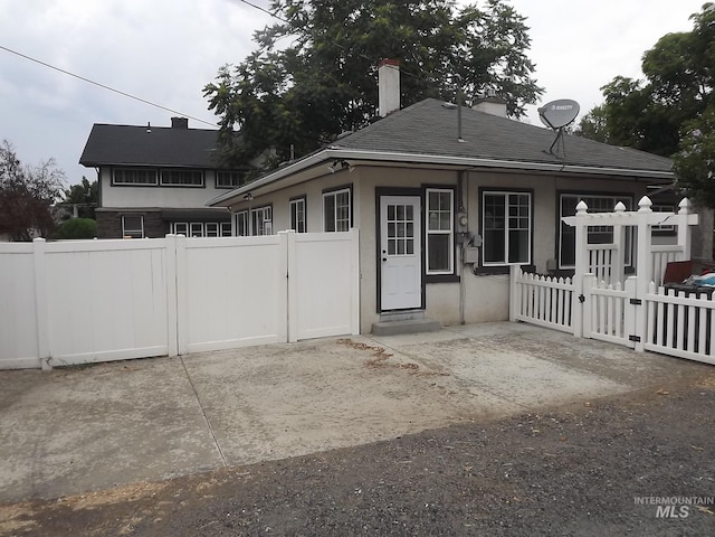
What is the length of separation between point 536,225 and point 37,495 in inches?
342

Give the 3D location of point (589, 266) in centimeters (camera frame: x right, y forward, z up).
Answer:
(378, 873, 3)

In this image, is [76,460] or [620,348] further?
[620,348]

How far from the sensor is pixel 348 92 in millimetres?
19953

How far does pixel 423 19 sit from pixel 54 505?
70.1 feet

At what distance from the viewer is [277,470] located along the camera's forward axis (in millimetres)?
3732

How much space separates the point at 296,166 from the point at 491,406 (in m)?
5.59

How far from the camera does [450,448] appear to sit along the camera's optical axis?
405 centimetres

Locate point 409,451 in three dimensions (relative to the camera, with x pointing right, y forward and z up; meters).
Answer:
(0.39, 4.01, -1.36)

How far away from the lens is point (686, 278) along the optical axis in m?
7.64

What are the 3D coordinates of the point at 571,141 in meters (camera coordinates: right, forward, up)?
(4.69, 11.76, 2.78)

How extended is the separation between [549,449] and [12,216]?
26.7 m

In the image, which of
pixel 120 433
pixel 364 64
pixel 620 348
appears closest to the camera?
pixel 120 433

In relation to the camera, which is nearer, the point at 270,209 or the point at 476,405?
the point at 476,405

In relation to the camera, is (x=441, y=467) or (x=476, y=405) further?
(x=476, y=405)

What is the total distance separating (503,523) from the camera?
9.84ft

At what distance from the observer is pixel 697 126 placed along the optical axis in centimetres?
937

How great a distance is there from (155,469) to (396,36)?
18.4 metres

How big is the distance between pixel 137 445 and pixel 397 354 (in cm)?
371

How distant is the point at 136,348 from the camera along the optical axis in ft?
22.9

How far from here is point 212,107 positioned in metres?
20.9

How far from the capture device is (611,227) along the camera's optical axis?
1065 cm

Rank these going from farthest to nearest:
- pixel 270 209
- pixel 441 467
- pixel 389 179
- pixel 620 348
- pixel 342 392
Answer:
pixel 270 209, pixel 389 179, pixel 620 348, pixel 342 392, pixel 441 467
